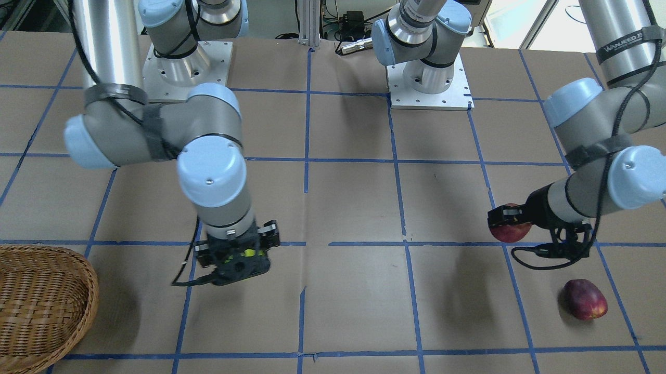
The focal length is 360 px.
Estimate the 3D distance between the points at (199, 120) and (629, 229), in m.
1.030
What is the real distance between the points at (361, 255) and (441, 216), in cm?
23.0
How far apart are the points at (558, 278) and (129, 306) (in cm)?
95.6
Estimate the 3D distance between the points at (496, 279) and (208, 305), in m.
0.643
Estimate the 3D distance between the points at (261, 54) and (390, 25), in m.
0.469
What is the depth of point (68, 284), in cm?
76.8
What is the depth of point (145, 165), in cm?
94.2
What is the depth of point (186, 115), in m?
0.486
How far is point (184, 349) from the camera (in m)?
0.732
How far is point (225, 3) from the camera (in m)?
0.855
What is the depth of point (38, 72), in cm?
108.9
